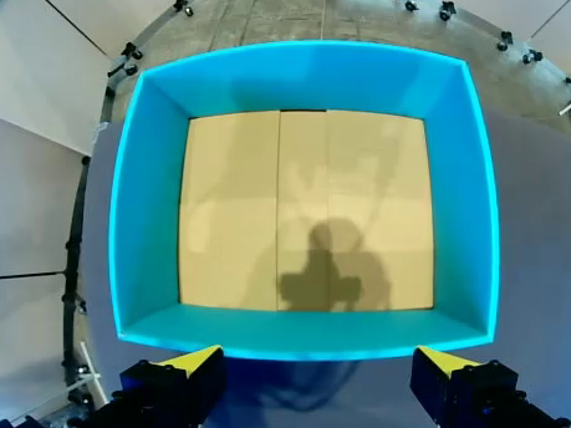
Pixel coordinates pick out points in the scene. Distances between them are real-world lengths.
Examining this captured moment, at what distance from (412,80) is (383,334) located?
0.287 m

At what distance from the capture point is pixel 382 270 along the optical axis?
1.035 feet

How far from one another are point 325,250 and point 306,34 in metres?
1.473

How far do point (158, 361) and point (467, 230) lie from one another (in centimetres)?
46.8

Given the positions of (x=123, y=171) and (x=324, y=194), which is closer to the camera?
(x=123, y=171)

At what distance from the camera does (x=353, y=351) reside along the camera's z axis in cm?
18.4

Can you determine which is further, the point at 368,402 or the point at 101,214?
the point at 101,214

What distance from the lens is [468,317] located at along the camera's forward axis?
0.686ft

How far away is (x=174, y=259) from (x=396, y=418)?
1.338ft

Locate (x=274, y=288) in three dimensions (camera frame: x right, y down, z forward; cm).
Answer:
(-1.5, 9.4, 33.0)

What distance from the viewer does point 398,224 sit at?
32.2 centimetres

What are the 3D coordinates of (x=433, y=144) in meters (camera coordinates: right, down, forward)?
(0.196, -0.101, 0.311)

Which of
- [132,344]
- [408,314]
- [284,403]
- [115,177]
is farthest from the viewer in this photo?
[132,344]

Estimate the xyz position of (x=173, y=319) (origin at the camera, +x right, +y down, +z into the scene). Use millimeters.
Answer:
(-134, 116, 269)

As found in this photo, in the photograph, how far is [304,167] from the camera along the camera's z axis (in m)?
0.348

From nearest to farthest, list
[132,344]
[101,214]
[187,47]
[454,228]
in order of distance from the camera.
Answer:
[454,228] < [132,344] < [101,214] < [187,47]

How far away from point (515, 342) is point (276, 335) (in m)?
0.402

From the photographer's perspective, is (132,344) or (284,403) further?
(132,344)

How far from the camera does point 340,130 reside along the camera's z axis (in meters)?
0.350

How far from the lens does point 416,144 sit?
0.335 m

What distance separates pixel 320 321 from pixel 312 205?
0.145m

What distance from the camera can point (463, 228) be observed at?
23.8cm

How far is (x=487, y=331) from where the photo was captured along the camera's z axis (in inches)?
6.69
